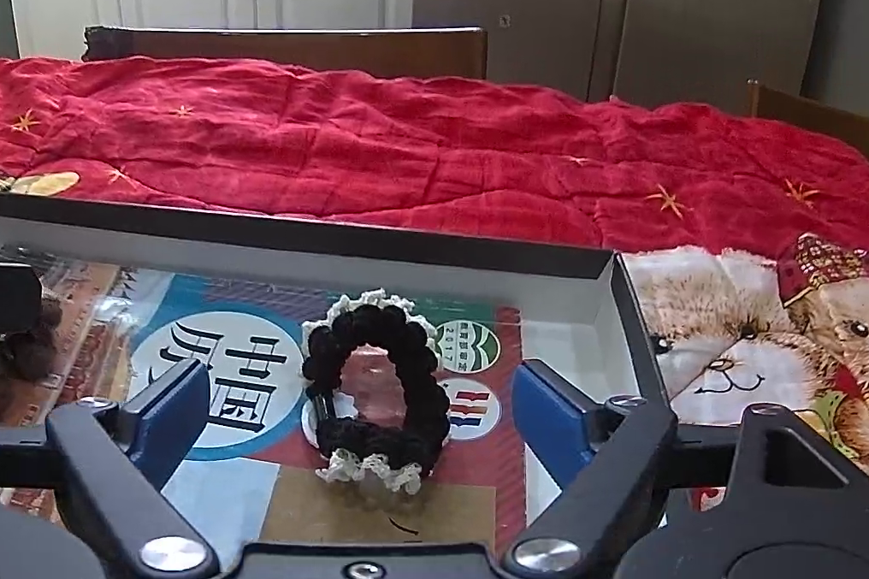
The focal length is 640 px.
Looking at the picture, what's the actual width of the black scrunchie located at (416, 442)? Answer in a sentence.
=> A grasp on the black scrunchie located at (416, 442) requires a jaw opening of about 4.3 cm.
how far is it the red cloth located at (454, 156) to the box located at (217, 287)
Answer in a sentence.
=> Measured in 3D, the distance from the red cloth located at (454, 156) to the box located at (217, 287) is 19.6 cm.
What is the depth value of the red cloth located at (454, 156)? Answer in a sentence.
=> Seen from the camera, the red cloth located at (454, 156) lies at a depth of 41.4 cm.
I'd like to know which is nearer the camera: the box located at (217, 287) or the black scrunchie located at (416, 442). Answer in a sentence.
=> When the box located at (217, 287) and the black scrunchie located at (416, 442) are compared by distance to the camera, the closer is the black scrunchie.
